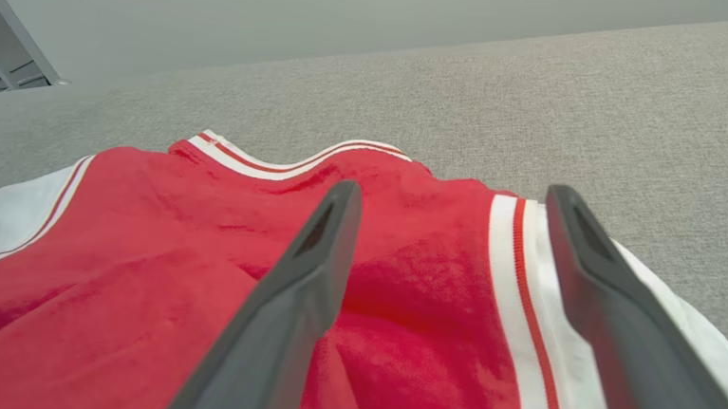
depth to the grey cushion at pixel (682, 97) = 27.0cm
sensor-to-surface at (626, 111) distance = 26.9cm
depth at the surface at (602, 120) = 26.9cm
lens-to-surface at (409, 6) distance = 59.0cm
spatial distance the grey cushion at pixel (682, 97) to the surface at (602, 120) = 6.2cm
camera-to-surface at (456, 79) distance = 34.3cm
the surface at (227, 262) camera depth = 20.7cm
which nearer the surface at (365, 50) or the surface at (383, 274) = the surface at (383, 274)
